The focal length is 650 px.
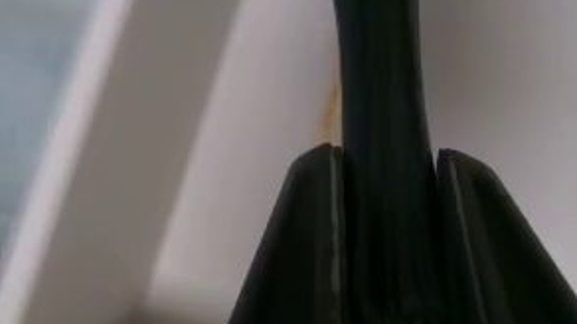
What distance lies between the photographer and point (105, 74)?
1.198ft

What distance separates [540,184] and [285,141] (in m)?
0.185

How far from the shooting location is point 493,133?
1.474ft

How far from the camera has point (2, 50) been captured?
103.8 centimetres

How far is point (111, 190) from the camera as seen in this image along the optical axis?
0.397 m

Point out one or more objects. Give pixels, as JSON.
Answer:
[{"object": "glossy black curved utensil", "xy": [376, 10]}]

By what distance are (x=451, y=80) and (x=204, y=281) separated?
228 millimetres

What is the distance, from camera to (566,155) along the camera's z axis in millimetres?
437

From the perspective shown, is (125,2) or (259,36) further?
(259,36)

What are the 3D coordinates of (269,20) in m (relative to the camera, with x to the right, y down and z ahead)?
(-0.013, -0.104, 0.485)

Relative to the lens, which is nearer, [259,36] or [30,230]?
[30,230]

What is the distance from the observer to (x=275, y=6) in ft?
1.586

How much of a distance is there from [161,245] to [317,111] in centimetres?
15.0

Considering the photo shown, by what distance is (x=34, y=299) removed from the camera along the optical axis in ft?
1.167

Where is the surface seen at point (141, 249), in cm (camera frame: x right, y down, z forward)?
(-9.9, 6.0, 44.8)

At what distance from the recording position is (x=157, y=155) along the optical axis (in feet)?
1.431

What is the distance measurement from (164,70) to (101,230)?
0.351 ft
